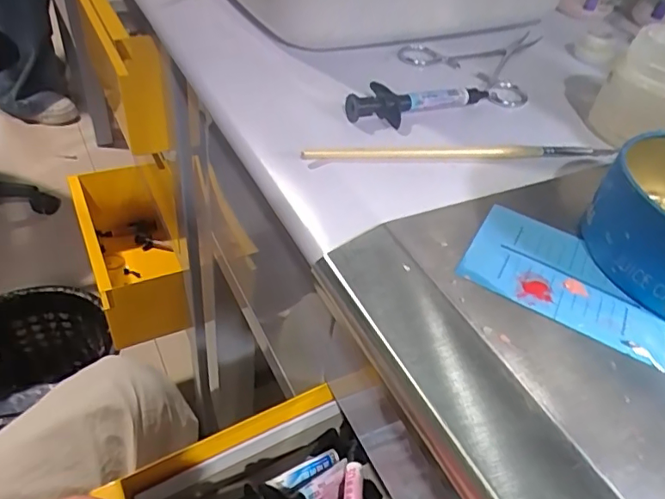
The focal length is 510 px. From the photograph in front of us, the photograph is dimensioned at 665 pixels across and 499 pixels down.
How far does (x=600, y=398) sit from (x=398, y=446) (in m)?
0.16

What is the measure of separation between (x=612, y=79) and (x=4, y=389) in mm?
1018

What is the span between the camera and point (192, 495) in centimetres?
30.3

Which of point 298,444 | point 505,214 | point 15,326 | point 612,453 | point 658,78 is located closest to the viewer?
point 612,453

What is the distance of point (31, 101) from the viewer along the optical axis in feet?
5.09

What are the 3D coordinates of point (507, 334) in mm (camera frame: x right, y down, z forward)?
(64, 31, 188)

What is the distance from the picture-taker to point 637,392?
17.8 cm

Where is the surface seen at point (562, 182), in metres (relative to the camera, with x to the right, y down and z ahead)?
(0.125, -0.036, 0.279)

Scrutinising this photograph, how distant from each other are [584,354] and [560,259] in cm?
4.9

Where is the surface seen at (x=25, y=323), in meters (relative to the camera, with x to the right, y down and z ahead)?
(-0.540, 0.129, 0.903)

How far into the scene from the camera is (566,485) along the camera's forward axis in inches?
6.01

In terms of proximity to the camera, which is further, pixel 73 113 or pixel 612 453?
pixel 73 113

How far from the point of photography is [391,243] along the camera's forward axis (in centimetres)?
22.0

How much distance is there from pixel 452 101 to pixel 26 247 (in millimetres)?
1335

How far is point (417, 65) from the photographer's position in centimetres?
37.2

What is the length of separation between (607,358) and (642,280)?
39mm

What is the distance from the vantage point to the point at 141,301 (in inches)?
27.36

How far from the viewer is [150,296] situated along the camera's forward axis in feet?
2.27

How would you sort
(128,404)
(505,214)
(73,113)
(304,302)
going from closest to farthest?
(505,214)
(128,404)
(304,302)
(73,113)

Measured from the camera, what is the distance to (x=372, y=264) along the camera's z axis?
0.22 m

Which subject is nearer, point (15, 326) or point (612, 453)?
point (612, 453)

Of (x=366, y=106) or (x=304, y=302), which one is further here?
(x=304, y=302)

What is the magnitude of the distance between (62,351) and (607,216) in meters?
1.00
